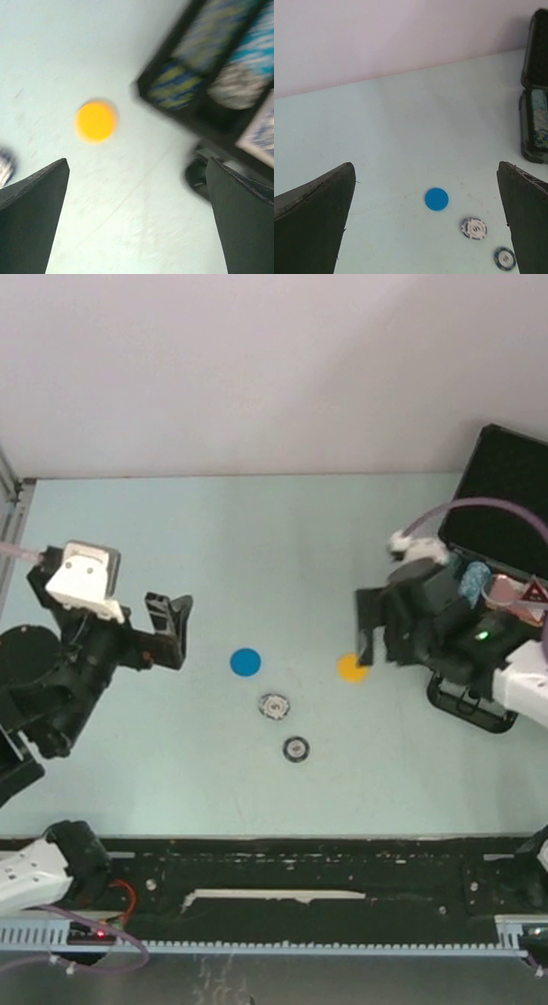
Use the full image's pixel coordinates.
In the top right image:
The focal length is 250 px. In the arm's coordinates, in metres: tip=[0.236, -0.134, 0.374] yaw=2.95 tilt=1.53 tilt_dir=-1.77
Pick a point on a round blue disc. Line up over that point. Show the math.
Round blue disc: pixel (437, 199)
Where the gripper would land: (423, 271)
Offset right in the picture: about 0.028 m
Offset up in the picture: about 0.137 m
Picture right, in the arm's axes = (cos(yaw), sin(yaw)) = (cos(2.95), sin(2.95)) = (-0.982, 0.190)
Picture up, in the arm's axes = (-sin(yaw), cos(yaw)) = (-0.190, -0.982)
Move = offset right * picture right + offset up * picture up = 0.028 * (-0.982, 0.190) + 0.137 * (-0.190, -0.982) = (-0.054, -0.129) m
New position = tip + move = (0.236, -0.134) + (-0.054, -0.129) = (0.182, -0.263) m
Distance to move = sqrt((-0.054)^2 + (-0.129)^2) = 0.140 m
Lined up to begin with (within 0.02 m)? 0.140 >= 0.02, so no
